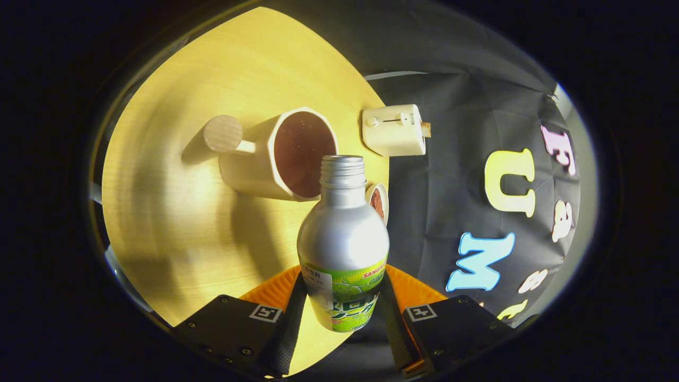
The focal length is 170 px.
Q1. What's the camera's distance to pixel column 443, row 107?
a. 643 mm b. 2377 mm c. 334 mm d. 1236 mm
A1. a

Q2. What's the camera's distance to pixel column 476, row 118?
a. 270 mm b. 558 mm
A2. b

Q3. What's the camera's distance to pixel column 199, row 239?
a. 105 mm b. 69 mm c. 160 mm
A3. c

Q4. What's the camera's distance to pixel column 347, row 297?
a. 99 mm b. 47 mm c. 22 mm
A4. a

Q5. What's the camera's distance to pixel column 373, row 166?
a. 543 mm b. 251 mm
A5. a

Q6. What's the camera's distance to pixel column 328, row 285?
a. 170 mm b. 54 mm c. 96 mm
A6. c

